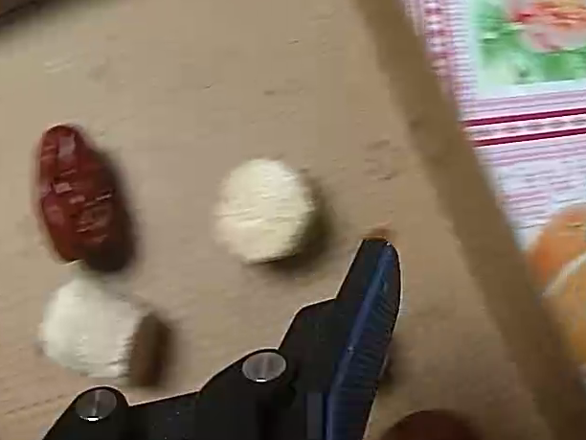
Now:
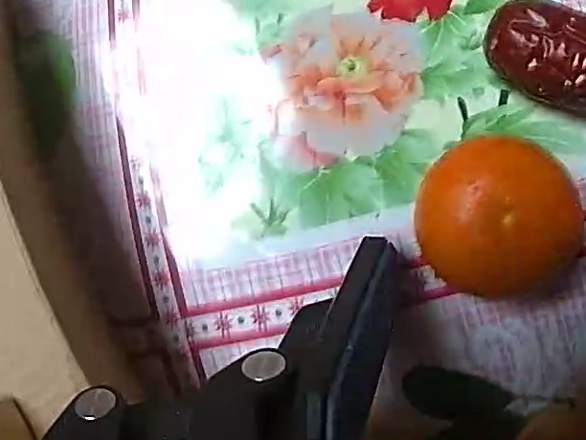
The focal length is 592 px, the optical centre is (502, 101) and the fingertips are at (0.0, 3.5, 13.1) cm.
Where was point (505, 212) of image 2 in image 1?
out of view
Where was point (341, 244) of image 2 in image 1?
[562, 93]
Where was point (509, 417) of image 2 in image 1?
out of view
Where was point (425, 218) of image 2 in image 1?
out of view
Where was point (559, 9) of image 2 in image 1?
out of view
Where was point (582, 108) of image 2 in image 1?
out of view
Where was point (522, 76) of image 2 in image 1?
out of view
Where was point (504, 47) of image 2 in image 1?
out of view
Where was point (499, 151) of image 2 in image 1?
out of view
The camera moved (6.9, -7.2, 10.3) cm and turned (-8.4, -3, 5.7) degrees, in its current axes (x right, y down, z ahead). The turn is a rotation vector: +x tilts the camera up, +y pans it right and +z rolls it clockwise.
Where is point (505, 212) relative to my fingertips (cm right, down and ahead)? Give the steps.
Same point in image 1: out of view, so can't triangulate
Depth by eye ≈ 10.9 cm
Right of the camera = (x - centre x) · depth / focal length = (505 - 502) · 10.9 / 592 = 0.1 cm
Down from the camera = (y - centre y) · depth / focal length = (212 - 101) · 10.9 / 592 = 2.0 cm
From the fingertips = (right, down, depth) - fingertips = (0.1, 2.0, 10.9) - (0.0, 3.5, 13.1) = (0.1, -1.5, -2.2) cm
Would the fingertips close on that exact spot? no
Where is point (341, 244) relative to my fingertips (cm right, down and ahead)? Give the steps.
Same point in image 1: (562, 93)
Lens distortion: small
Corrected for the turn = (562, 93) rotated by (8.4, 3, -5.7) degrees = (589, -2)
Shift in x = 589 - 341 = 248 px
Pixels from centre = 589 - 502 = 87 px
Depth = (focal length · move right - pixels from centre · move ahead) / shift = (592 · 6.9 - 87 · 10.3) / 248 = (4084.8 - 896.1) / 248 = 3188.7 / 248 = 12.9 cm
Right of the camera ≈ -3.7 cm
Down from the camera ≈ 3.2 cm
From the fingertips = (right, down, depth) - fingertips = (-3.7, 3.2, 12.9) - (0.0, 3.5, 13.1) = (-3.7, -0.3, -0.2) cm
Would the fingertips close on that exact spot? maybe
